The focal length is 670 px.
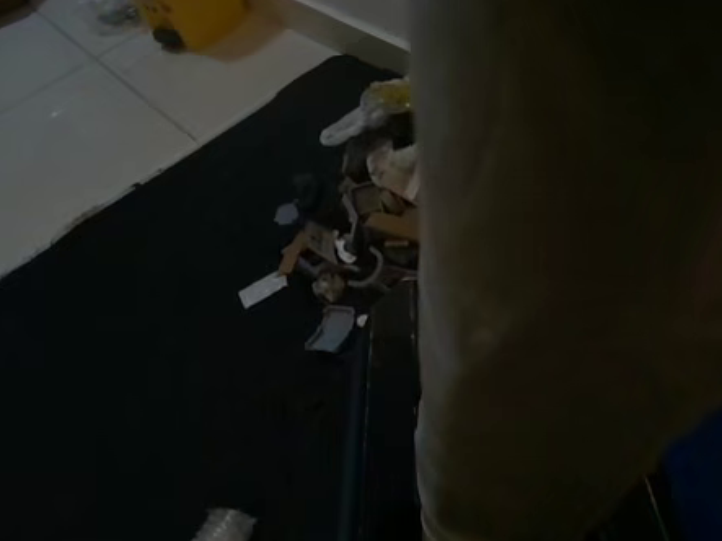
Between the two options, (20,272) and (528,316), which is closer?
(528,316)

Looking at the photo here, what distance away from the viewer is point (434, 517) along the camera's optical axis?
66mm

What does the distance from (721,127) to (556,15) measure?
0.041 ft

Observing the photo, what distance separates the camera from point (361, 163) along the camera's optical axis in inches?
41.90

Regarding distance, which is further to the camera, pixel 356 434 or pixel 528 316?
pixel 356 434

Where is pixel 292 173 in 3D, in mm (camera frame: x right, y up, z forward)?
(-117, 169, 1151)

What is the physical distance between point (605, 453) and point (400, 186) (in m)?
0.93

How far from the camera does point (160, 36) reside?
4.983 ft

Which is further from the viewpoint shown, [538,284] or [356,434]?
[356,434]

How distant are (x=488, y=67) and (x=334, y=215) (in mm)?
971

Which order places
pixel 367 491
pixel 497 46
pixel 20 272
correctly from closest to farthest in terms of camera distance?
1. pixel 497 46
2. pixel 367 491
3. pixel 20 272

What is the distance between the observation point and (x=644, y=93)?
3.7 cm

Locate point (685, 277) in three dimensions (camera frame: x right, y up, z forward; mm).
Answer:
(23, -1, 45)

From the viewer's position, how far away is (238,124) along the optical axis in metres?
1.28

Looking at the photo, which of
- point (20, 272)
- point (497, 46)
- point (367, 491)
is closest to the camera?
point (497, 46)

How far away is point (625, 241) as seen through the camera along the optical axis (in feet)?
0.14

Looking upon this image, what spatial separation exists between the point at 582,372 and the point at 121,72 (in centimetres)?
164.1

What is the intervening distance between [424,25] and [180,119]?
4.526 feet

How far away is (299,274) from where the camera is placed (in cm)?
99.4

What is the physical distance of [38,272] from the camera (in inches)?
45.39

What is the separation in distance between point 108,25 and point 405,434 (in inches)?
73.15

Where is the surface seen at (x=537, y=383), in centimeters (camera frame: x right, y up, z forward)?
(1.3, -0.9, 5.0)

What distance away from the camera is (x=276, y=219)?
1089 millimetres
